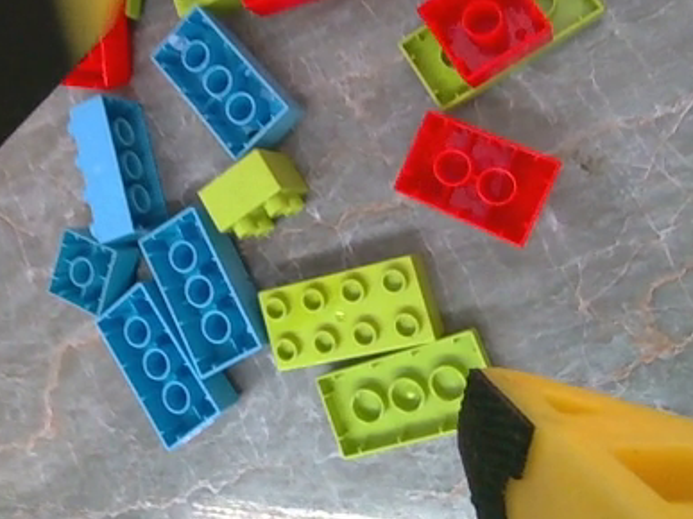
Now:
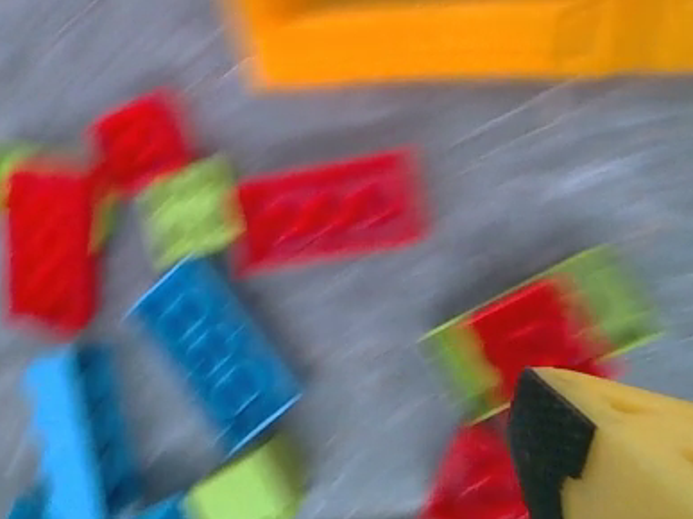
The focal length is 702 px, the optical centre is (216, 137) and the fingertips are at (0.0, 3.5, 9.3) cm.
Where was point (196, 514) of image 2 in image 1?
[207, 210]
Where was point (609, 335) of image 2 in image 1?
[565, 20]
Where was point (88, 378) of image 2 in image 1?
[122, 123]
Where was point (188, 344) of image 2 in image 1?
[199, 84]
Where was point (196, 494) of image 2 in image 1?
[205, 191]
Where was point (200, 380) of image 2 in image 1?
[209, 112]
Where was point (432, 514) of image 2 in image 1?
[405, 187]
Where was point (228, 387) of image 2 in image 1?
[230, 112]
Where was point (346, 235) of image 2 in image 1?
out of view
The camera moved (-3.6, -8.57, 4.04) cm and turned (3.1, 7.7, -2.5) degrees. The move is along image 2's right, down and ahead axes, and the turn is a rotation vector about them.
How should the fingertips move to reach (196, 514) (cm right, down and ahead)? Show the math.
Match in image 1: (207, 210)
Lens distortion: small
With the camera's turn undone = (207, 210) rotated by (-3.1, -7.7, 2.5) degrees = (107, 247)
Disparity in y = 247 - 514 = -267 px
Pixels from centre = 247 - 137 = 110 px
Depth = (focal length * move down - pixels from centre * move ahead) / disparity = (702 * (-8.57) - 110 * 4.04) / (-267) = (-6016.14 - 444.4) / (-267) = -6460.54 / (-267) = 24.2 cm
Right of the camera = (x - centre x) * depth / focal length = (196 - 216) * 24.2 / 702 = -0.7 cm
Down from the camera = (y - centre y) * depth / focal length = (514 - 137) * 24.2 / 702 = 13.0 cm
Offset = (right, down, depth) - fingertips = (-0.7, 13.0, 24.2) - (0.0, 3.5, 9.3) = (-0.7, 9.5, 14.9) cm
Would closing now pinch that exact spot? no
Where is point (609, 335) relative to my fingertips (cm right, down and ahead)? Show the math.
Match in image 1: (565, 20)
Lens distortion: small
With the camera's turn undone = (565, 20) rotated by (-3.1, -7.7, 2.5) degrees = (456, 76)
Disparity in y = 76 - 335 = -259 px
Pixels from centre = 76 - 137 = -61 px
Depth = (focal length * move down - pixels from centre * move ahead) / disparity = (702 * (-8.57) - (-61) * 4.04) / (-259) = (-6016.14 - (-246.44)) / (-259) = -5769.7 / (-259) = 22.3 cm
Right of the camera ~ 12.6 cm
Down from the camera ~ 6.4 cm
Offset = (right, down, depth) - fingertips = (12.6, 6.4, 22.3) - (0.0, 3.5, 9.3) = (12.6, 2.9, 13.0) cm
Would closing now pinch that exact spot? no
